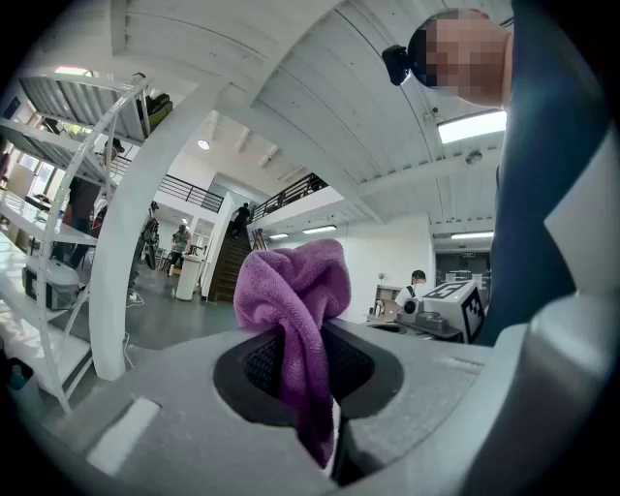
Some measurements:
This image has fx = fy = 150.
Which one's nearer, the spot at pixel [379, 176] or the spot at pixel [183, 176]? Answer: The spot at pixel [379, 176], by the look of it.
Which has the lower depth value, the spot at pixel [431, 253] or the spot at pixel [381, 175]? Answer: The spot at pixel [381, 175] is nearer.
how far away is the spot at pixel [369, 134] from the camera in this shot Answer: Roughly 141 centimeters.
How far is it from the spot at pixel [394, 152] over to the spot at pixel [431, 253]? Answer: roughly 214 centimeters
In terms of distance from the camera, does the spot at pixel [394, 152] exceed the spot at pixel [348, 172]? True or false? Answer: false
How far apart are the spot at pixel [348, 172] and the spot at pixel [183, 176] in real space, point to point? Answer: Estimated: 675 centimeters.
